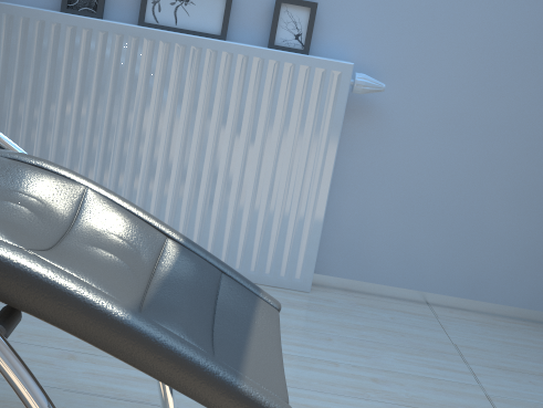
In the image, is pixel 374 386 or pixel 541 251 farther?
pixel 541 251

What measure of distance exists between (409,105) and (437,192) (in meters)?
0.33

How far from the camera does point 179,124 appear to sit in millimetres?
3289

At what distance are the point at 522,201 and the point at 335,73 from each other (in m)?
0.83

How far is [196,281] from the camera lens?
1.75 m

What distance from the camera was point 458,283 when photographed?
3545 millimetres

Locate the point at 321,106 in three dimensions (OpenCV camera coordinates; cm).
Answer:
(17, -32, 329)

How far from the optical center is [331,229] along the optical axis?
3496 mm

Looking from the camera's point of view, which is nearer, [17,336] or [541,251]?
[17,336]

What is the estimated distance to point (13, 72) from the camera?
3246 mm

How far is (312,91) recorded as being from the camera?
129 inches

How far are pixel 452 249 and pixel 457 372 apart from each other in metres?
0.76

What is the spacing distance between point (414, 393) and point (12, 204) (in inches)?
53.7

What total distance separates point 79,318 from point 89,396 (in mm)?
946

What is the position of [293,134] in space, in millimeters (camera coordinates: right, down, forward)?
(74, -233, 3307)

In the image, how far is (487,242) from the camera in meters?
3.52

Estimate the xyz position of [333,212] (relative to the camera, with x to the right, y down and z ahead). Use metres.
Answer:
(0.22, 0.03, 3.48)

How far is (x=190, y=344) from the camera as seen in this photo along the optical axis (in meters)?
1.37

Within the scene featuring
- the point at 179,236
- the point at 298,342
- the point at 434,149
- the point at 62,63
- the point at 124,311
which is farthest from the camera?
the point at 434,149

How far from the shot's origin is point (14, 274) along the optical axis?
1.28 meters

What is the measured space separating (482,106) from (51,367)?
183 cm

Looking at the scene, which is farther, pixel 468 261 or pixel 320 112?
pixel 468 261

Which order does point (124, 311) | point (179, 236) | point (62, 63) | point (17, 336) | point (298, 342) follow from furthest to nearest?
point (62, 63) → point (298, 342) → point (17, 336) → point (179, 236) → point (124, 311)
